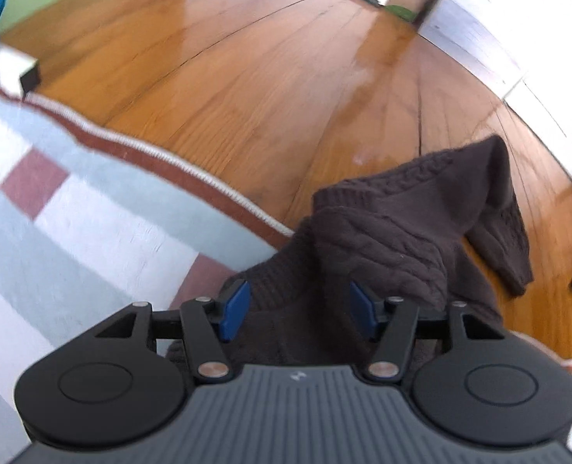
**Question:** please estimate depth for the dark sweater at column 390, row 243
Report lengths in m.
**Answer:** 0.185

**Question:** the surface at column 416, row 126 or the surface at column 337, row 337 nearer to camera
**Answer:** surface at column 337, row 337

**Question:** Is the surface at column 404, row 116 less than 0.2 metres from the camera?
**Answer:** no

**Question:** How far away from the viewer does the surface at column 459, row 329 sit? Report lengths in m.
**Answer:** 0.075

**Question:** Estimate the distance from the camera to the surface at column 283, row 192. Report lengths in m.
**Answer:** 0.257

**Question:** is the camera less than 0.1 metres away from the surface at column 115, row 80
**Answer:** no

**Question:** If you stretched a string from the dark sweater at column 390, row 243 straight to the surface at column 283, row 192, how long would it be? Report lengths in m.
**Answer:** 0.110

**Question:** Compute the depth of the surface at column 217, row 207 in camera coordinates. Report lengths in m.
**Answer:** 0.226

